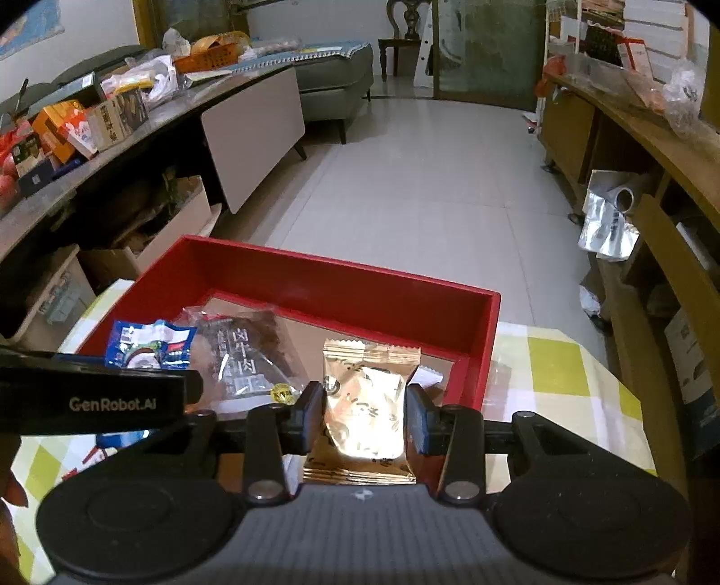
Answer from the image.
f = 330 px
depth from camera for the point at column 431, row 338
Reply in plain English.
The range from the camera to the point at column 431, row 338 is 24.7 centimetres.
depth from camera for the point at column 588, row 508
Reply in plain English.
The range from the camera to the point at column 588, row 508 is 4.3 centimetres.
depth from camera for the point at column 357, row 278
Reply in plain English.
The range from the camera to the point at column 357, row 278 is 23.4 centimetres.
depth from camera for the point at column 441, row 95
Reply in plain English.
The range from the camera to the point at column 441, row 95 is 180.8 centimetres.
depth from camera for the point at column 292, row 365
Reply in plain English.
The range from the camera to the point at column 292, row 365 is 24.9 centimetres.
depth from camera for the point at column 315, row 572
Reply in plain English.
The range from the camera to the point at column 315, row 572 is 3.7 centimetres.
